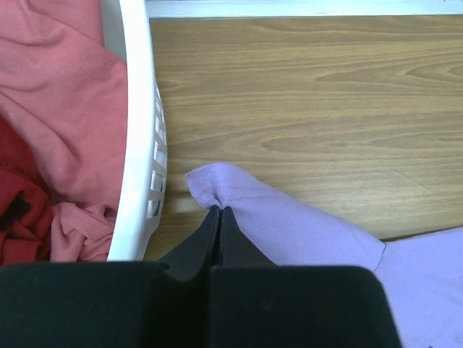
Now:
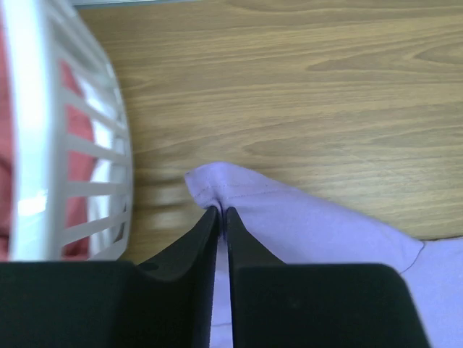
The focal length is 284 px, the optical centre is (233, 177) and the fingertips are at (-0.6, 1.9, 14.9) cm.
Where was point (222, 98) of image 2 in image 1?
[244, 101]
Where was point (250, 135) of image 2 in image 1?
[267, 133]
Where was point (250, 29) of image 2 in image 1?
[269, 44]
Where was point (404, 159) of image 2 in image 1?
[398, 158]
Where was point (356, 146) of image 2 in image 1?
[357, 146]
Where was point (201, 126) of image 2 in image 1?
[226, 124]
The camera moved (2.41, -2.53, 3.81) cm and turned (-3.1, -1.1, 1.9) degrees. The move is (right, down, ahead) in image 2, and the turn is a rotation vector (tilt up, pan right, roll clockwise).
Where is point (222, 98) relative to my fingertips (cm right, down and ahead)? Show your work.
Match in image 1: (244, 101)
Lens distortion: small
Without the rotation = (244, 101) rotated by (3.1, 1.1, -1.9) degrees = (247, 84)
Parallax in x = 247 - 222 = 25 px
Pixels from centre = 247 - 233 = 14 px
Depth = (focal length * move right - pixels from centre * move ahead) / parallax = (284 * 2.41 - 14 * 3.81) / 25 = (684.44 - 53.34) / 25 = 631.1 / 25 = 25.2 cm
Right of the camera = (x - centre x) * depth / focal length = (222 - 233) * 25.2 / 284 = -1.0 cm
Down from the camera = (y - centre y) * depth / focal length = (98 - 177) * 25.2 / 284 = -7.0 cm
Offset = (right, down, depth) - fingertips = (-1.0, -7.0, 25.2) - (-0.6, 1.9, 14.9) = (-0.4, -8.9, 10.3) cm
Would the fingertips close on that exact spot? no
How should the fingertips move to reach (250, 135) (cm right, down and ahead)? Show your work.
Match in image 1: (267, 133)
Lens distortion: small
Without the rotation = (267, 133) rotated by (3.1, 1.1, -1.9) degrees = (271, 116)
Parallax in x = 271 - 250 = 21 px
Pixels from centre = 271 - 233 = 38 px
Depth = (focal length * move right - pixels from centre * move ahead) / parallax = (284 * 2.41 - 38 * 3.81) / 21 = (684.44 - 144.78) / 21 = 539.66 / 21 = 25.7 cm
Right of the camera = (x - centre x) * depth / focal length = (250 - 233) * 25.7 / 284 = 1.5 cm
Down from the camera = (y - centre y) * depth / focal length = (135 - 177) * 25.7 / 284 = -3.8 cm
Offset = (right, down, depth) - fingertips = (1.5, -3.8, 25.7) - (-0.6, 1.9, 14.9) = (2.1, -5.7, 10.8) cm
Would the fingertips close on that exact spot? no
